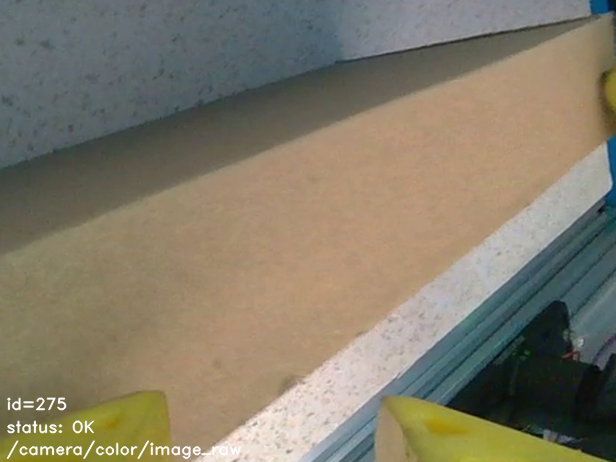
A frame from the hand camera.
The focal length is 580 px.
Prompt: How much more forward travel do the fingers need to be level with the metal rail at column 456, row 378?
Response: Looks like 0.290 metres.

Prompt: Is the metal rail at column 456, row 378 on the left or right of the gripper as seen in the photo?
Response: I'd say right.

